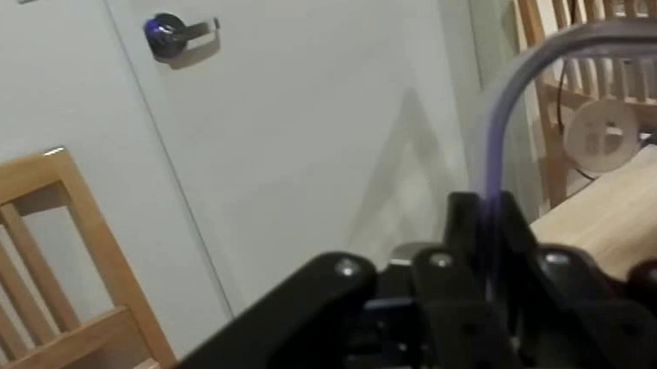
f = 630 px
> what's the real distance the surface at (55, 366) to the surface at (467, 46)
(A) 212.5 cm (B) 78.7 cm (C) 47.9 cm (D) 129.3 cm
D
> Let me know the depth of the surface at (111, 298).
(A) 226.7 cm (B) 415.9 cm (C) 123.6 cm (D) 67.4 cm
C
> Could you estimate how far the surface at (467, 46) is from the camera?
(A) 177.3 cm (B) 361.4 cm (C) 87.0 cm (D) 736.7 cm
A
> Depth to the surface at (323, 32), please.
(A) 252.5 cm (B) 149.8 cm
B
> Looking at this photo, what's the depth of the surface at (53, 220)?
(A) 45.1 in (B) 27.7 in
A
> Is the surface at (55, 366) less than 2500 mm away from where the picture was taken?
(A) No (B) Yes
B
